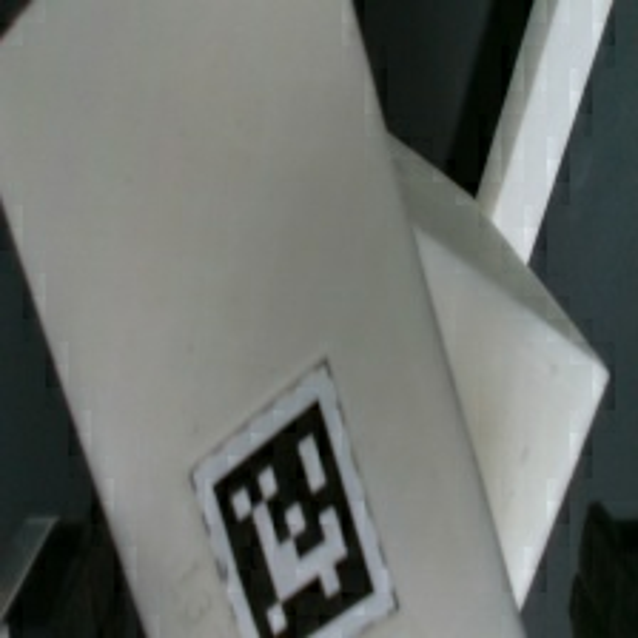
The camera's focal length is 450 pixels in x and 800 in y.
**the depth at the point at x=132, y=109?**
6.9 centimetres

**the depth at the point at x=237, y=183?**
6.9 centimetres

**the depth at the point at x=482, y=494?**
7.5 centimetres

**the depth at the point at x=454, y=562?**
7.6 centimetres

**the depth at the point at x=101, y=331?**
7.4 centimetres

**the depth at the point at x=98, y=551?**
7.1 centimetres

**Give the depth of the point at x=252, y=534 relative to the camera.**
7.8 centimetres

